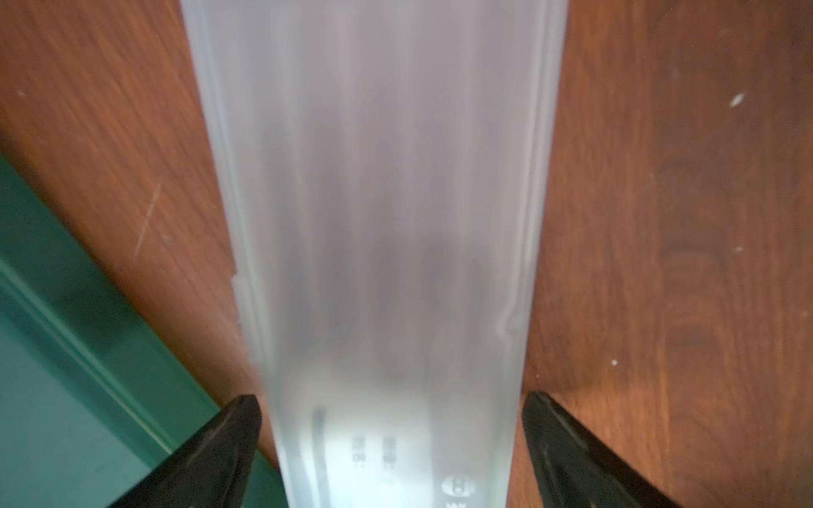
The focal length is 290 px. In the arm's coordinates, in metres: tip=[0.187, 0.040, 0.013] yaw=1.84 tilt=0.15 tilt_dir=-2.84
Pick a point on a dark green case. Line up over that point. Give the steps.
Dark green case: at (66, 351)
Going straight down, the gripper lands at: (397, 395)
Error right in the picture ≈ -0.099 m
Error up in the picture ≈ 0.024 m
Picture right, in the arm's axes = (cos(yaw), sin(yaw)) = (cos(1.84), sin(1.84)) = (-0.266, 0.964)
Picture up, in the arm's axes = (-sin(yaw), cos(yaw)) = (-0.964, -0.266)
Move = error right · picture right + error up · picture up = -0.099 · (-0.266, 0.964) + 0.024 · (-0.964, -0.266) = (0.003, -0.102) m
Goal = tip + move = (0.187, 0.040) + (0.003, -0.102) = (0.190, -0.062) m
Length of the move = √(0.003² + (-0.102)²) = 0.102 m
Lined up already (within 0.02 m)? 0.102 ≥ 0.02, so no
